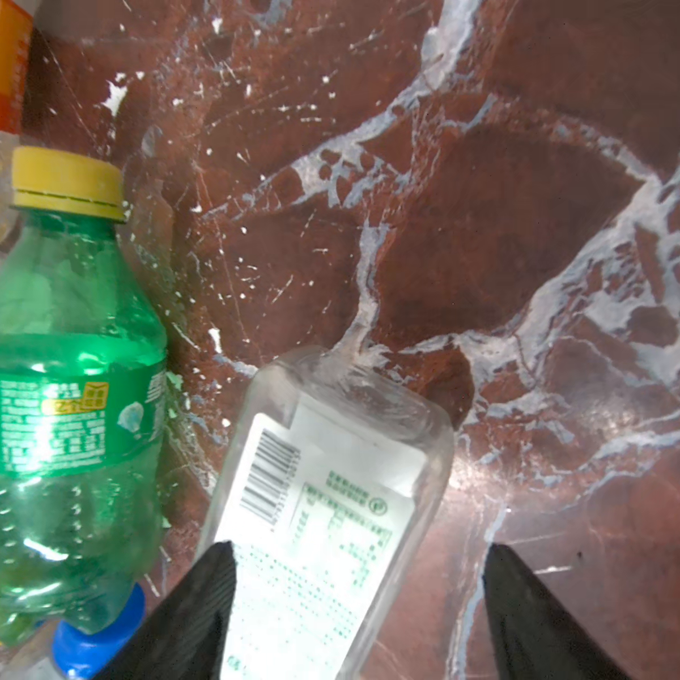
### How far off is the yellow cap near <68, 182> from the hand's fingertips? Roughly is fine.
I'd put it at 13cm.

### from the fingertips, is the green bottle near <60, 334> under 24cm away
Yes or no?
Yes

